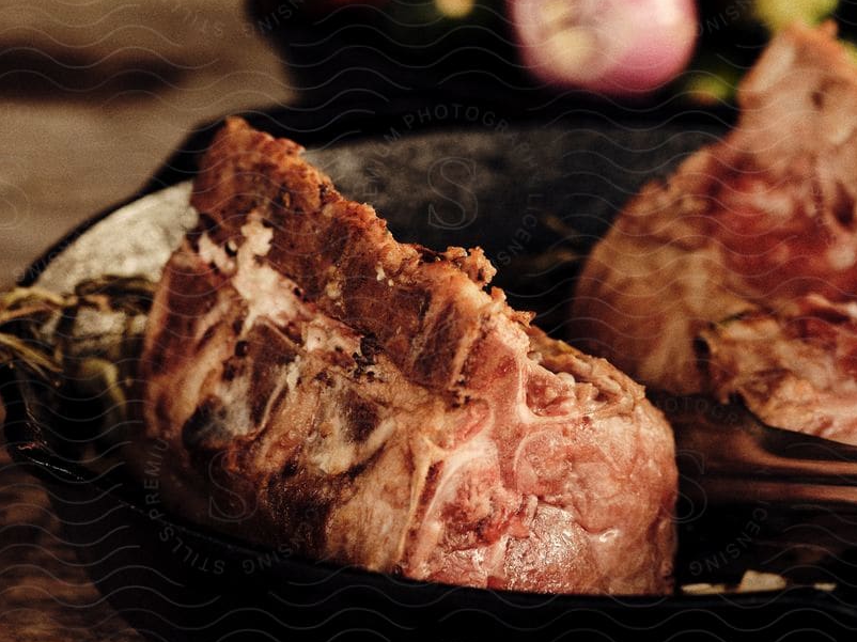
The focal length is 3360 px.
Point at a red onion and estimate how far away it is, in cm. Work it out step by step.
Location: (605, 13)
Opposite edges: (511, 1), (696, 22)
Size in pixels = √((696 - 511)² + (22 - 1)²) = 186 px
Physical size ≈ 6.0 cm
Distance from the camera = focal length · physical size / size in pixels = 3360 · 6.0 / 186 = 108.4 cm
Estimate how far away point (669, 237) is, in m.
0.895
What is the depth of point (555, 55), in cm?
107.8
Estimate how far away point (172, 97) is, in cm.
116.0
